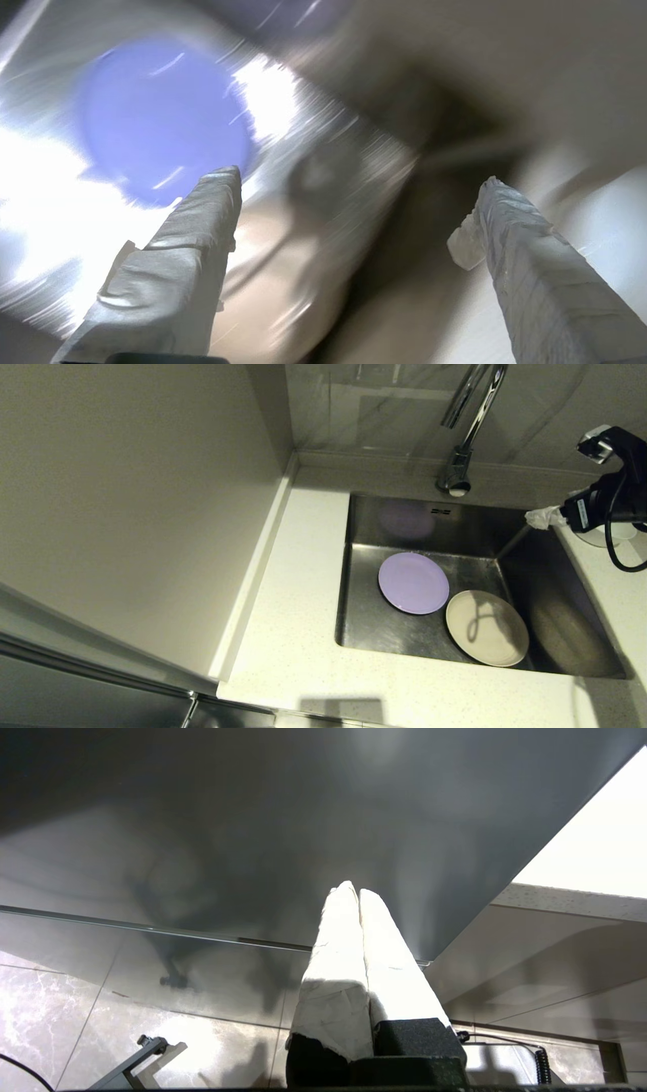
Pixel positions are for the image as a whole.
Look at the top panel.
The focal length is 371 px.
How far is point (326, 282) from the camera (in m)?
0.463
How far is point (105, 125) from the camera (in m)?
0.404
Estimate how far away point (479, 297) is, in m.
0.299
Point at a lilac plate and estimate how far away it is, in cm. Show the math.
Position in the image: (162, 120)
Endpoints: (86, 153), (233, 82)
Apparent span = √((233 − 86)² + (153 − 82)²) = 163 px
Physical span ≈ 17.9 cm
Distance from the camera = focal length × physical span ÷ apparent span = 371 × 17.9 ÷ 163 = 40.7 cm
